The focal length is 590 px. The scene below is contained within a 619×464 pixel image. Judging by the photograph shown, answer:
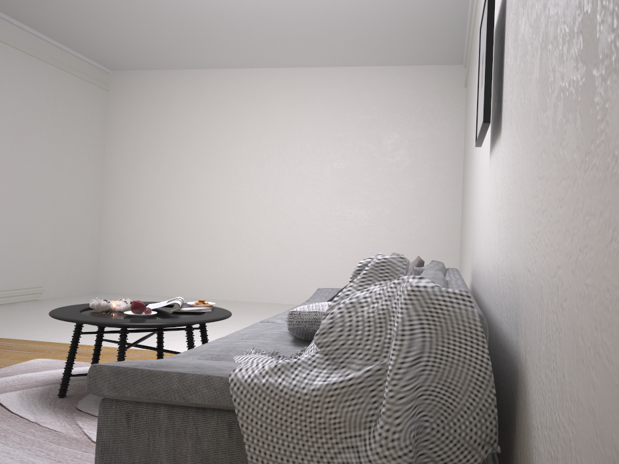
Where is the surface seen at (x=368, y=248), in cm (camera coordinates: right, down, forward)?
(78, 22, 777)

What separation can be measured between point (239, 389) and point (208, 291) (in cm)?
683

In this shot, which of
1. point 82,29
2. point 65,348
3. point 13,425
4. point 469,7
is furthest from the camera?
point 82,29

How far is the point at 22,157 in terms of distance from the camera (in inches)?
276

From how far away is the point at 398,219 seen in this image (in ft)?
25.2

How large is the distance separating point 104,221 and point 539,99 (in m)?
8.12

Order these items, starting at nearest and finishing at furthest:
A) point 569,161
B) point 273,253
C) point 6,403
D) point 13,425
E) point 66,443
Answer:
point 569,161 < point 66,443 < point 13,425 < point 6,403 < point 273,253

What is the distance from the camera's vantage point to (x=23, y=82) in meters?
6.99

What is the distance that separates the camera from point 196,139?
8347 mm

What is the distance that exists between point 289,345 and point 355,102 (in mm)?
6011

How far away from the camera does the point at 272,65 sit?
8011 mm

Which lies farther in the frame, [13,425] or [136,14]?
[136,14]

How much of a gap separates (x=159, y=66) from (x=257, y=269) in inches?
124

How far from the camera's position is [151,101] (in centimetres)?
851

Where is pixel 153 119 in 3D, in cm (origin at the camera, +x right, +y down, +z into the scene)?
(-222, -160, 850)

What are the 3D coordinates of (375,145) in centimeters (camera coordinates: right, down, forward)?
(88, -114, 778)

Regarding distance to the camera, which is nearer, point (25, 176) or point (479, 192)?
point (479, 192)

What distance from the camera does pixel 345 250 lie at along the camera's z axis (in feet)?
25.7

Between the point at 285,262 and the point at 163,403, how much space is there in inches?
252

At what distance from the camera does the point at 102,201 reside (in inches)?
340

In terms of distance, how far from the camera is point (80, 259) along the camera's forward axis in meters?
8.18

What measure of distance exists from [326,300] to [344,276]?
3652 mm

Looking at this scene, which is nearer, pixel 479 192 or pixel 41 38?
pixel 479 192
